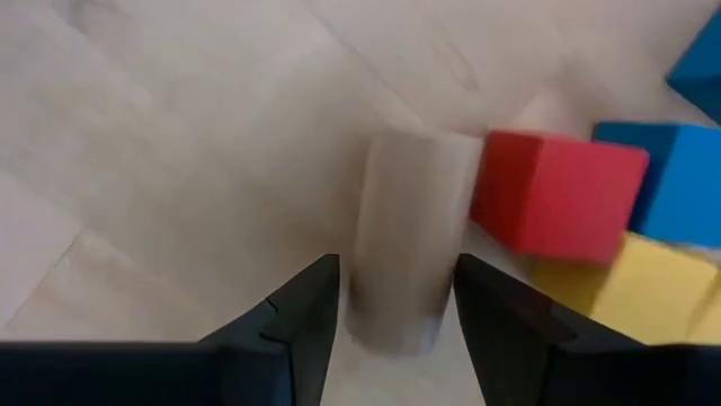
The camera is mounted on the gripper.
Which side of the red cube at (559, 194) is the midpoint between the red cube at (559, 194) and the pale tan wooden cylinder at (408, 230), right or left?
left
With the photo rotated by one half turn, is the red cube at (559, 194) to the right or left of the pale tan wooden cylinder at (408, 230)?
left
